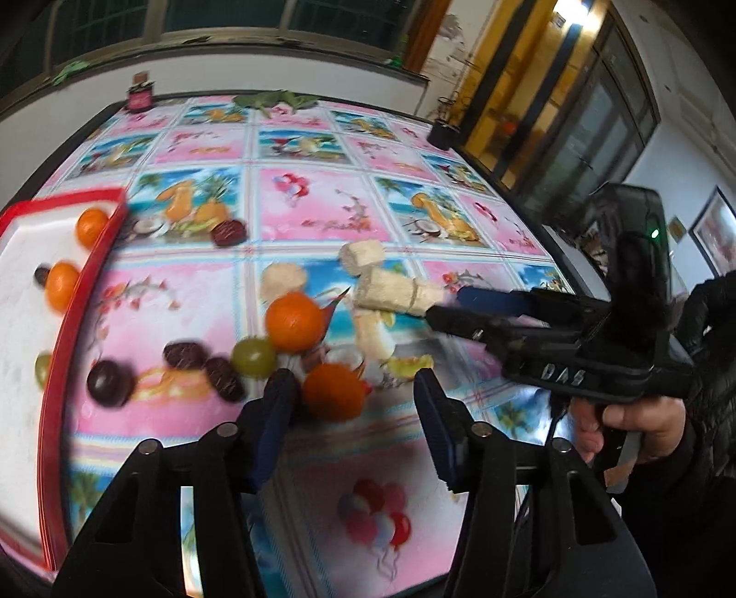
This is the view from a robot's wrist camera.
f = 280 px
Is the dark date near <229, 232> out past 10 inches from the camera?
no

How far off is pixel <330, 65> from whoever took this picture?
37.6 inches

Which is the closer of the two, pixel <546, 283> or the black cup near <443, 134>?
pixel <546, 283>

When you look at this picture and think about how far things are from the camera, which would you say is nearer, the green grape near <253, 357> or pixel <406, 262>?
the green grape near <253, 357>

Tell me the distance from the viewpoint to pixel <538, 181>.
76.5 inches

What's the camera depth reading for pixel <594, 248>?
96.2 inches

Depth to pixel <393, 529>, please.
4.6 inches

